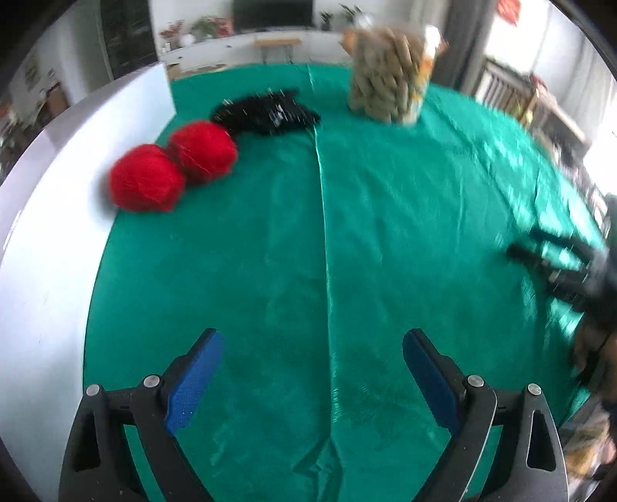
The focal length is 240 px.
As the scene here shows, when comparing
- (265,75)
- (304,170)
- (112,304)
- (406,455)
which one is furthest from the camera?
(265,75)

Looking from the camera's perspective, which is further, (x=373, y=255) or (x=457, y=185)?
(x=457, y=185)

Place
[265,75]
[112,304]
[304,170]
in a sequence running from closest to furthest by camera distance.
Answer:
[112,304], [304,170], [265,75]

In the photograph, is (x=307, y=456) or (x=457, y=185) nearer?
(x=307, y=456)

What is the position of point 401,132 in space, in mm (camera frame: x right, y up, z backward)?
(105, 155, -233)

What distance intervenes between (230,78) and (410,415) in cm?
53.0

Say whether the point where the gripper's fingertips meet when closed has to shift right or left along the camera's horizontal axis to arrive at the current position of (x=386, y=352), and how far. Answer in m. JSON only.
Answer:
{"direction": "right", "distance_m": 0.041}

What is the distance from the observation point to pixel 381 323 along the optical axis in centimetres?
12.8

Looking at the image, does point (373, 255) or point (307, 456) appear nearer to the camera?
point (307, 456)

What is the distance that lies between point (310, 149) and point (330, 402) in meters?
0.202

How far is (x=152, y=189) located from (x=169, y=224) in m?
0.033

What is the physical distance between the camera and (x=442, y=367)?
0.237 feet

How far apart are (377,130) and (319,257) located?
180 millimetres

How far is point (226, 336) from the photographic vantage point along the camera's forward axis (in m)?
0.123

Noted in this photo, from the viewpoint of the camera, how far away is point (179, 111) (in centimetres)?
25.5

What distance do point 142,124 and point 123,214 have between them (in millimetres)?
135

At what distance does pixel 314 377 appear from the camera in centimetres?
11.3

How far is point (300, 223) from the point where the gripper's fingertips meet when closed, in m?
0.071

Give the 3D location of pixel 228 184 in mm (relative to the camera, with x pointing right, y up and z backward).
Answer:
(-71, 68, -185)

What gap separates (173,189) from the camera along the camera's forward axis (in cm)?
16.0

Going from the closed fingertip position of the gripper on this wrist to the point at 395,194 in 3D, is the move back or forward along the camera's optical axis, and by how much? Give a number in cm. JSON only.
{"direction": "forward", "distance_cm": 4.7}

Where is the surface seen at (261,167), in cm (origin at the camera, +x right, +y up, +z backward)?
(-4.6, 8.7, -19.7)

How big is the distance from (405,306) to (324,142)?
6.62 inches

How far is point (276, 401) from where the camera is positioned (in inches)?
4.12

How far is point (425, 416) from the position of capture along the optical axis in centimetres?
10.1

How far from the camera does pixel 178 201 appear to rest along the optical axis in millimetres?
175

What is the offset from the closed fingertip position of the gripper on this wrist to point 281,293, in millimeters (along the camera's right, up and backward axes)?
(-17, 18, -7)
